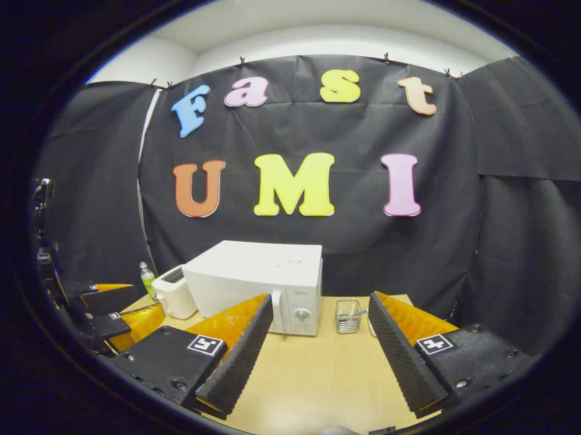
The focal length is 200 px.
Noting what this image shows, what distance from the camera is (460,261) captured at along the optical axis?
649mm

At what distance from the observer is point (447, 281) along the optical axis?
26.95 inches

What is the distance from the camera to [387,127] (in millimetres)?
667

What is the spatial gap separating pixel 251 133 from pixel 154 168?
1.686 feet

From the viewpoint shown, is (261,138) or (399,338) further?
(261,138)

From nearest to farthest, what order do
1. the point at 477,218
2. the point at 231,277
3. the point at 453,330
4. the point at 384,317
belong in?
the point at 453,330, the point at 384,317, the point at 231,277, the point at 477,218

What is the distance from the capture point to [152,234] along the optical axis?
2.821 ft

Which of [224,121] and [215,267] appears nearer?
[215,267]

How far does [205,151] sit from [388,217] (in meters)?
0.87

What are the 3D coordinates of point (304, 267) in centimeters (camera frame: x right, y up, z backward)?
(3.8, -16.2, -53.0)

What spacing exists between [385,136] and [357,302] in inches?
29.71

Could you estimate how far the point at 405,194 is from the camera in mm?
698

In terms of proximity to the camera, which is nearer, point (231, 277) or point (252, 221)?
point (231, 277)

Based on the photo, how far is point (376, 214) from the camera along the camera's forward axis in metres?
0.74

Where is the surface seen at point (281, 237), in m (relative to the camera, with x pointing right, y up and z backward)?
(-0.039, -0.101, -0.847)

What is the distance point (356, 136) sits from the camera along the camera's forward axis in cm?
71.4

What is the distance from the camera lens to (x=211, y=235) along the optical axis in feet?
2.73

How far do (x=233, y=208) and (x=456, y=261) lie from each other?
1.11 metres

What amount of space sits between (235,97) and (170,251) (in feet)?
3.07

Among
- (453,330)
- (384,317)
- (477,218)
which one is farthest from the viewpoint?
(477,218)

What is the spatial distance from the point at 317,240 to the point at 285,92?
31.51 inches

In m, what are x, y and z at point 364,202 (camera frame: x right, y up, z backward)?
(0.298, 0.070, -0.747)

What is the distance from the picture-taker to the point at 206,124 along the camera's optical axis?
0.76m
